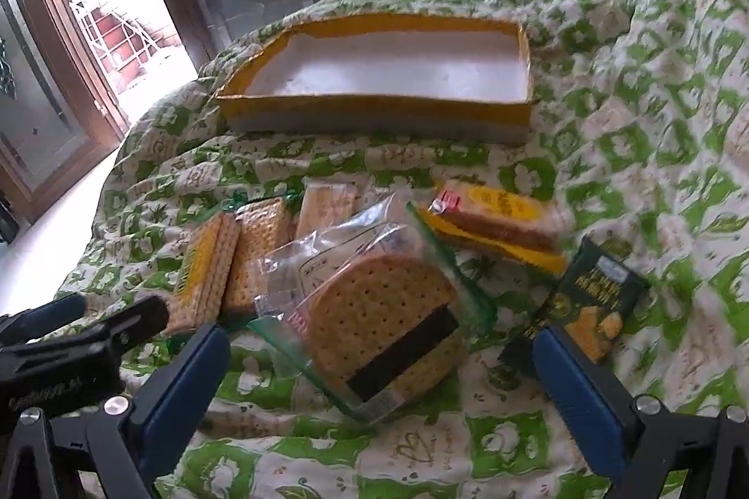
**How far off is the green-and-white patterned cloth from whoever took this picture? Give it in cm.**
18.4 centimeters

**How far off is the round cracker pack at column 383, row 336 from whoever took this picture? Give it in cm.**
15.8 centimeters

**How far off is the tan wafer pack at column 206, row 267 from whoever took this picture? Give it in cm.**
20.7 centimeters

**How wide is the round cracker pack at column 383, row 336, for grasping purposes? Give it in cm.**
7.3 centimeters

